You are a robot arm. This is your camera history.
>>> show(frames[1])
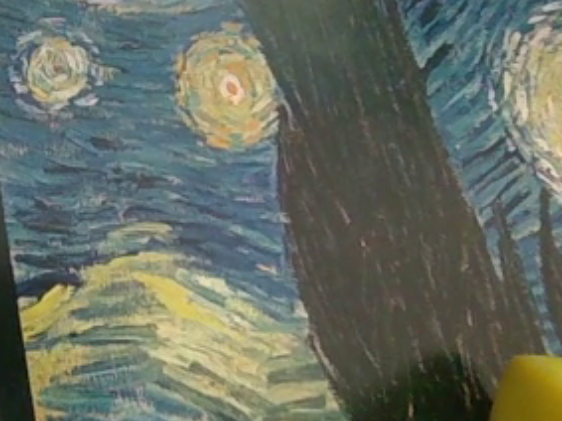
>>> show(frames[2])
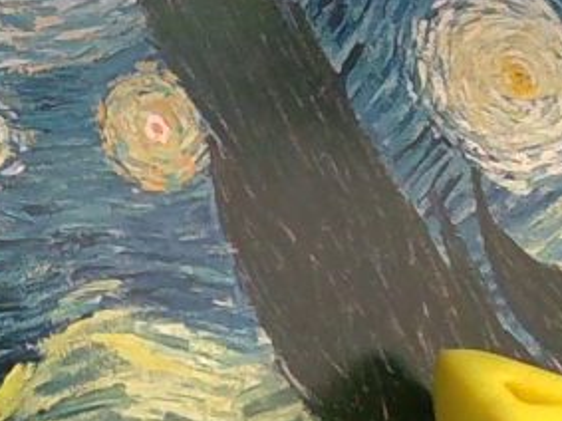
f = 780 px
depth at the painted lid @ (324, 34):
0.099 metres
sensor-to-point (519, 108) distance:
0.108 metres
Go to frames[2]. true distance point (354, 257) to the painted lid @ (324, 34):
0.028 metres
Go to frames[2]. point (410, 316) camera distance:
0.097 metres
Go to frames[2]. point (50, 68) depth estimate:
0.086 metres
